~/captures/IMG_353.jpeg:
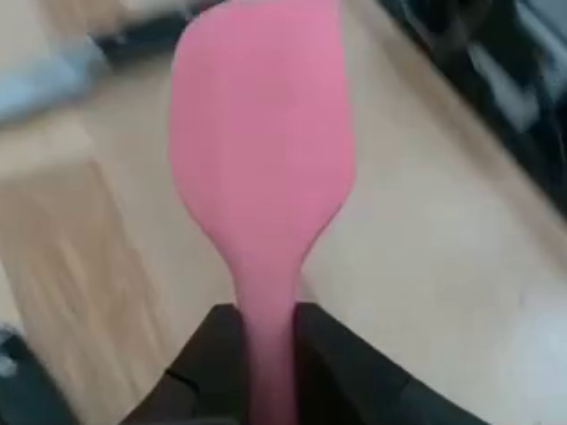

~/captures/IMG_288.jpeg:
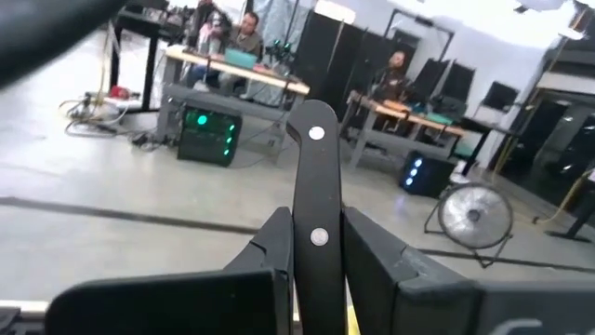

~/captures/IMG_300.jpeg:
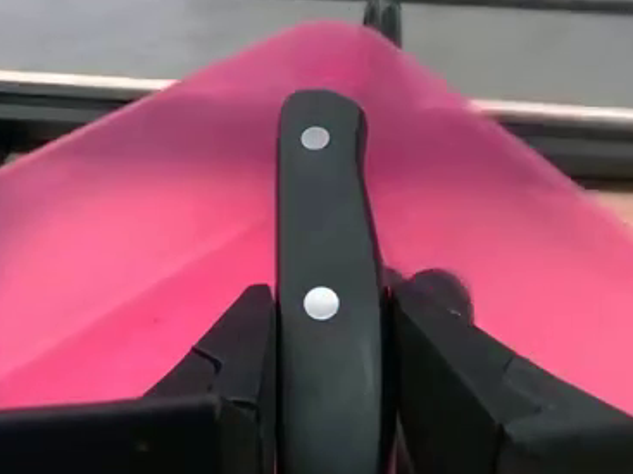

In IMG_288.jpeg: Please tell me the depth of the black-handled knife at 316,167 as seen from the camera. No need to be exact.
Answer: 0.10 metres
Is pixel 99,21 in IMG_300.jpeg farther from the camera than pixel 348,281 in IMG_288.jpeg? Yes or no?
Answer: yes
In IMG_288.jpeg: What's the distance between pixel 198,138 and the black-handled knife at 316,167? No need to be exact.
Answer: 2.66 metres
